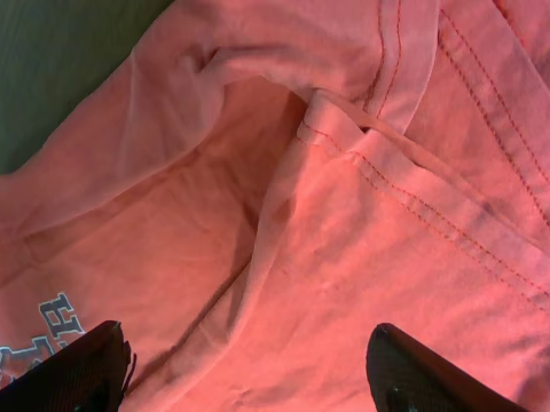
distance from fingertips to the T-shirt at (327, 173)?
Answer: 9.6 centimetres
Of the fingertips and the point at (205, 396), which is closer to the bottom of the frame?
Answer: the point at (205, 396)
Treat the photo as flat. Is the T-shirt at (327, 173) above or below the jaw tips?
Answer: above
